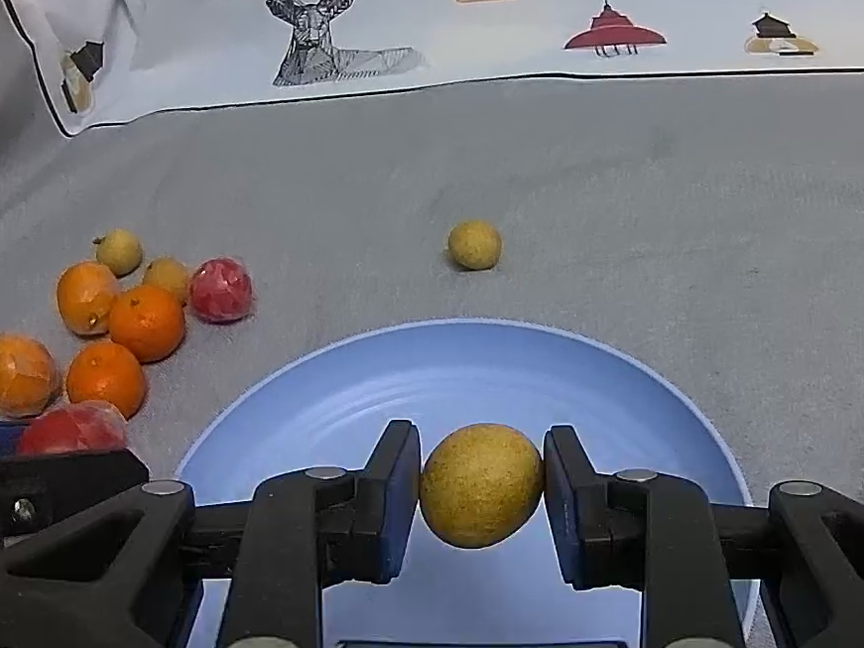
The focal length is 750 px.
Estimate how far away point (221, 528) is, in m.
0.089
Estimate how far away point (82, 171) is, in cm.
48.9
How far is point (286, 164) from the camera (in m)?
0.472
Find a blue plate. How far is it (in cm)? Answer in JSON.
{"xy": [442, 374], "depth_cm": 29.9}
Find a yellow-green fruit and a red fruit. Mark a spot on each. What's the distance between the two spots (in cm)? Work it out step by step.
Yellow-green fruit: at (481, 481), depth ≈ 12.8 cm
Red fruit: at (222, 289), depth ≈ 34.5 cm
Difference in the image plane ≈ 12.7 cm
Depth difference = 34.5 - 12.8 = 21.7 cm
Distance = sqrt(difference in the image plane^2 + depth difference^2) = sqrt(12.7^2 + 21.7^2) = 25.1 cm
